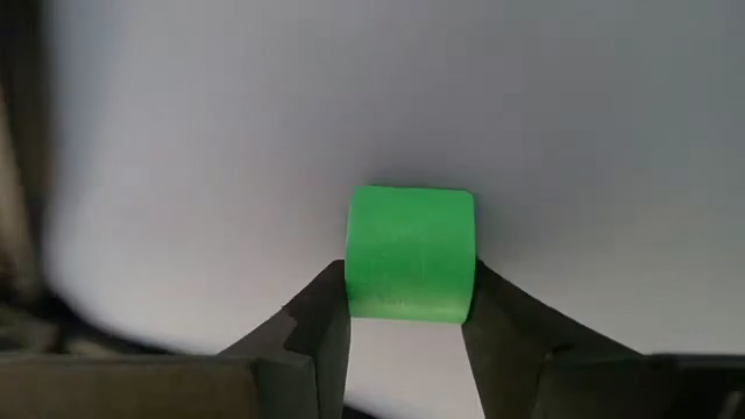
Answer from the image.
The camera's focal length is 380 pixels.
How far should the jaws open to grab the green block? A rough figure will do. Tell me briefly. Best guess: 3 cm.
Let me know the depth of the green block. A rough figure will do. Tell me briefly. 9 cm.
